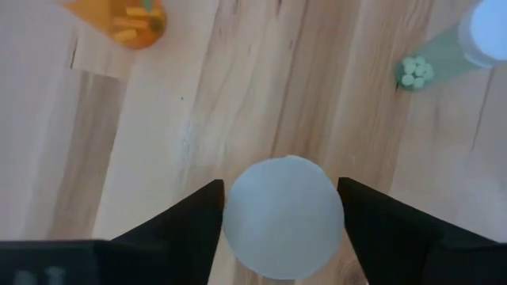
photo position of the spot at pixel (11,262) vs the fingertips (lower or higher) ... lower
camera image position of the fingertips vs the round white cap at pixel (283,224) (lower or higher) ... higher
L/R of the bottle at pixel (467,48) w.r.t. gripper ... right
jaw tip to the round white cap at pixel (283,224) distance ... 19 mm
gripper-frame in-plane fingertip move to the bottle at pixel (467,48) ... right 76 mm, up 57 mm
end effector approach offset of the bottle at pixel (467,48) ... 15 mm
